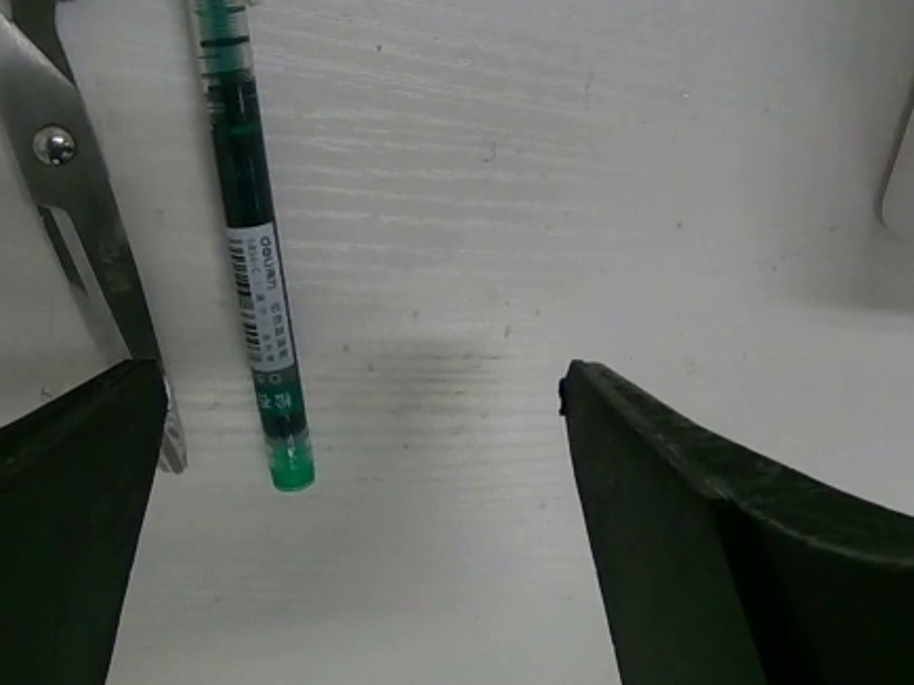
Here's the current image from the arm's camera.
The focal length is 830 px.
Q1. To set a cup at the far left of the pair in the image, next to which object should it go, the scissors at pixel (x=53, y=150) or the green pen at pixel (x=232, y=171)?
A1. The scissors.

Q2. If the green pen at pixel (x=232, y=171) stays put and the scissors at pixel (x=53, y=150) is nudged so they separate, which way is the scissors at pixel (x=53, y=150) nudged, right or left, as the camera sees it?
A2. Left.

